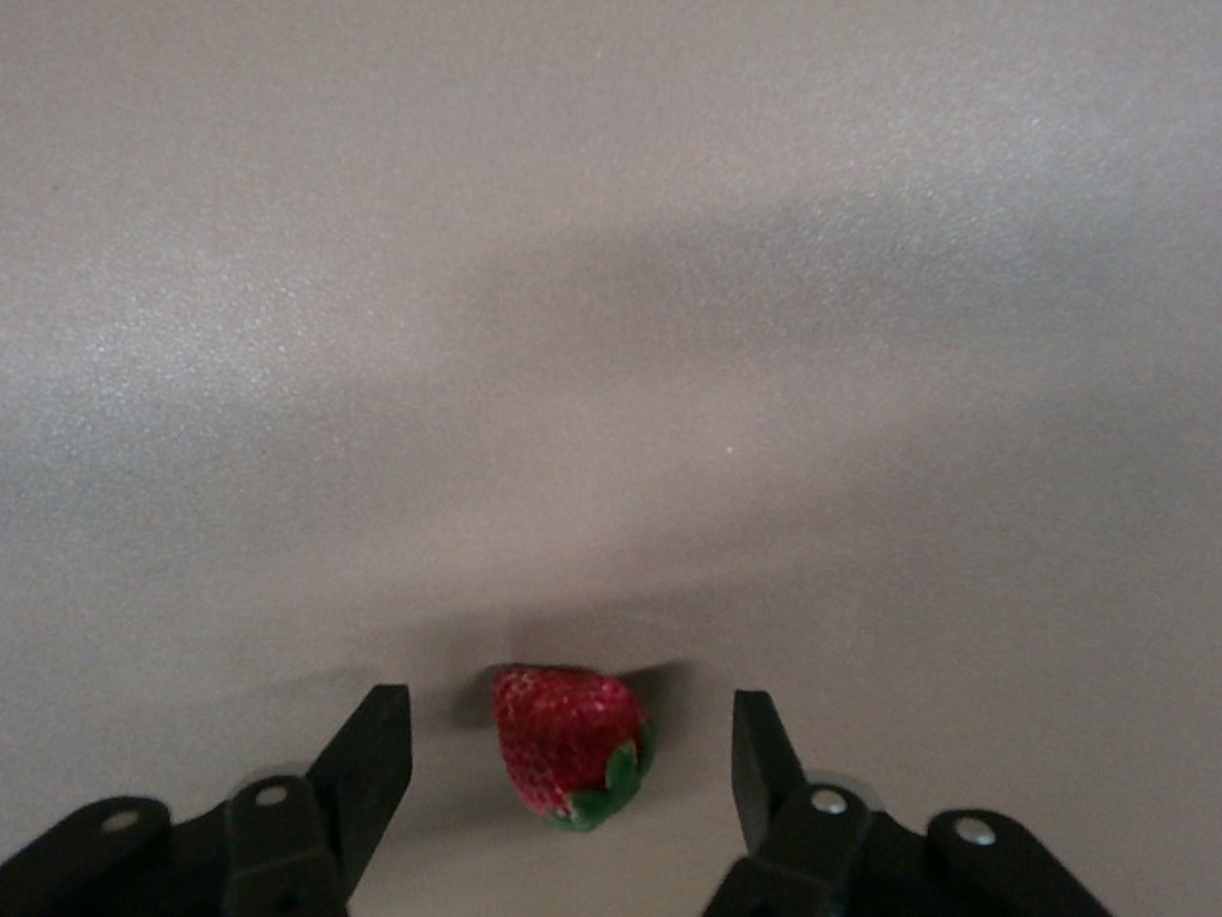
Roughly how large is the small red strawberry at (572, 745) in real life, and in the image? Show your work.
Physical size ≈ 3.3 cm
Edge pixels: (572, 669), (572, 830)
Apparent size = 830 − 669 = 161 px
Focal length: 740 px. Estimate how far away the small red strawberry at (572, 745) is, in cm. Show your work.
Depth = focal length × physical size ÷ apparent size = 740 × 3.3 ÷ 161 = 15.2 cm
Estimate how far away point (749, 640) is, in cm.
16.9
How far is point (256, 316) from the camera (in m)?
0.148
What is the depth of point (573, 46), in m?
0.143
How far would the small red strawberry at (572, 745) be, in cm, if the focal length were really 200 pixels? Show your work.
Depth = focal length × physical size ÷ apparent size = 200 × 3.3 ÷ 161 = 4.1 cm
